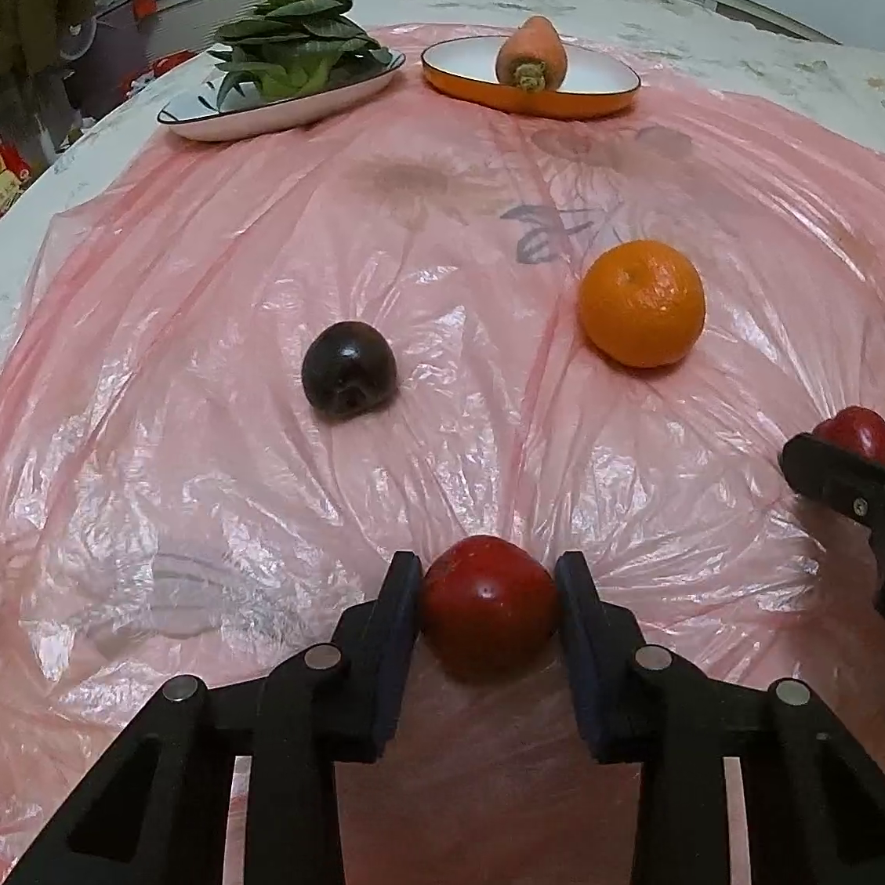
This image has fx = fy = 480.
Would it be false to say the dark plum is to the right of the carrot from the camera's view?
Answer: Yes.
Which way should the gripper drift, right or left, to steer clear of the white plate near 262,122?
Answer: Right.
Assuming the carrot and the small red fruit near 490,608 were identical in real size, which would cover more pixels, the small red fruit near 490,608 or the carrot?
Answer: The small red fruit.
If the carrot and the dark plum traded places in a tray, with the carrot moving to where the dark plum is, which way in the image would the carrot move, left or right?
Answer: Left.
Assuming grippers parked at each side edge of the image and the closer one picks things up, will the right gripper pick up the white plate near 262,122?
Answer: No.
